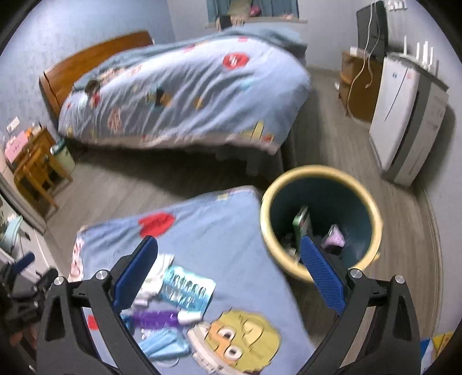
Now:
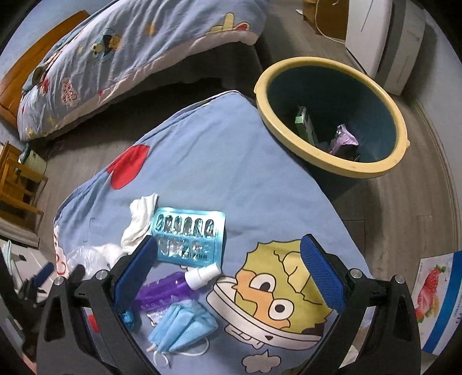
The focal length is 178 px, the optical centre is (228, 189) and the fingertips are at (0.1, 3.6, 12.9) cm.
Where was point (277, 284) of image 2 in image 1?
[235, 337]
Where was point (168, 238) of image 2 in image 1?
[173, 288]
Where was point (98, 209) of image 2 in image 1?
[123, 246]
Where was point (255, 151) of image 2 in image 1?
[248, 248]
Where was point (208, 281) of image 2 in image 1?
[191, 322]
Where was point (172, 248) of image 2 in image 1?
[174, 295]
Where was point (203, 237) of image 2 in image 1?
[196, 295]
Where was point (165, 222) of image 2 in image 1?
[174, 278]
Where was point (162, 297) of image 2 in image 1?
[158, 322]
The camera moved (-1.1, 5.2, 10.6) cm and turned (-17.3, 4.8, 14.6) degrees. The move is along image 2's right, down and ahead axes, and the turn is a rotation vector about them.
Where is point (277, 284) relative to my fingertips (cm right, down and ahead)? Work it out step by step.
Same point in image 1: (235, 337)
Lens distortion: too large to triangulate
Estimated depth ≈ 16.8 cm
Right of the camera ≈ 5.3 cm
Down from the camera ≈ 10.4 cm
From the fingertips = (right, down, depth) - fingertips = (5.3, 10.4, 16.8) - (0.1, 3.6, 12.9) = (5.2, 6.8, 3.9) cm
Is that point where the fingertips would close? no
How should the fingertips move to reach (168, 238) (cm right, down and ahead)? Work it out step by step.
Same point in image 1: (173, 288)
Lens distortion: noticeable, but triangulation still works here
Corrected for the turn = (173, 288) rotated by (17.3, -4.8, -14.6) degrees = (182, 239)
Parallax in x = 182 - 168 = 14 px
Pixels from centre = 182 - 228 = -46 px
Depth = (focal length × move right - pixels from centre × move ahead) / parallax = (178 × (-1.1) - (-46) × 10.6) / 14 = (-195.8 - (-487.6)) / 14 = 291.8 / 14 = 20.8 cm
Right of the camera ≈ -7.6 cm
Down from the camera ≈ 6.3 cm
From the fingertips = (right, down, depth) - fingertips = (-7.6, 6.3, 20.8) - (0.1, 3.6, 12.9) = (-7.7, 2.7, 7.9) cm
Is that point where the fingertips would close? no
